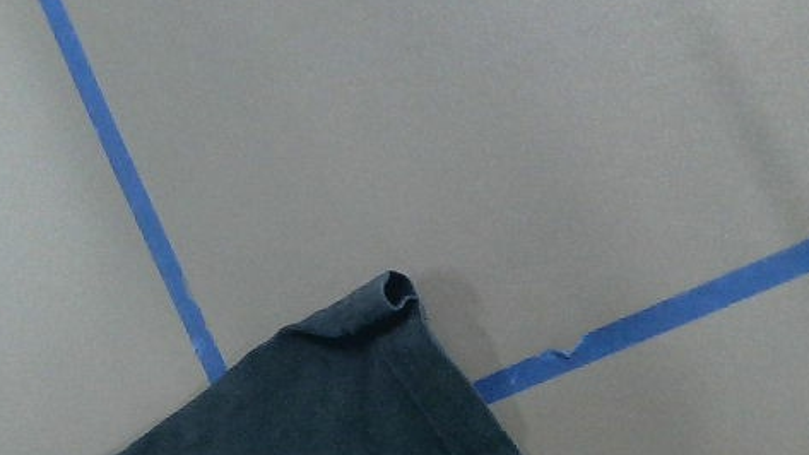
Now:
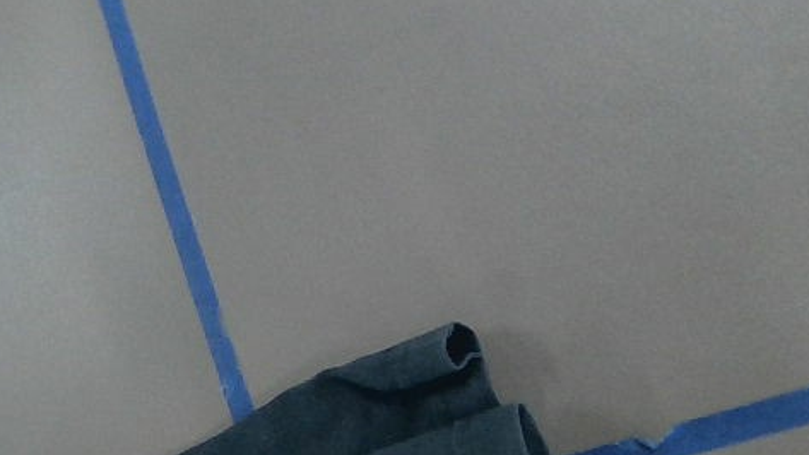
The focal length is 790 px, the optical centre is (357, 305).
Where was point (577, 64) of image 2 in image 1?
[476, 32]
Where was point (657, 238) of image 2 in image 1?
[556, 178]
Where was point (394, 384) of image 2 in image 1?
[345, 326]
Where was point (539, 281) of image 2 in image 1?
[461, 225]
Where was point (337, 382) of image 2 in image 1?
[296, 336]
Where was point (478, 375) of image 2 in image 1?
[415, 313]
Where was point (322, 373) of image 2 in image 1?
[282, 330]
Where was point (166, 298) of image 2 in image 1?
[134, 272]
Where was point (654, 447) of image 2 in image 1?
[568, 355]
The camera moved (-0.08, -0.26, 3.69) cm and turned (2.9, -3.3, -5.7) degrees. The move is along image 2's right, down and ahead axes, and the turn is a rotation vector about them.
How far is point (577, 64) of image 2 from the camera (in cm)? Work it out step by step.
Match in image 1: (476, 32)
Lens distortion: small
Corrected for the turn = (476, 32) rotated by (-2.9, 3.3, 5.7) degrees = (545, 88)
Disparity in x = 545 - 577 = -32 px
Pixels from centre = 545 - 357 = 188 px
Depth = (focal length × move right - pixels from centre × move ahead) / disparity = (790 × (-0.08) - 188 × 3.69) / (-32) = (-63.2 - 693.72) / (-32) = -756.92 / (-32) = 23.7 cm
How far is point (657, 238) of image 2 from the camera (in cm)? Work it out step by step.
Match in image 1: (556, 178)
Lens distortion: small
Corrected for the turn = (556, 178) rotated by (-2.9, 3.3, 5.7) degrees = (614, 240)
Disparity in x = 614 - 657 = -43 px
Pixels from centre = 614 - 357 = 257 px
Depth = (focal length × move right - pixels from centre × move ahead) / disparity = (790 × (-0.08) - 257 × 3.69) / (-43) = (-63.2 - 948.33) / (-43) = -1011.53 / (-43) = 23.5 cm
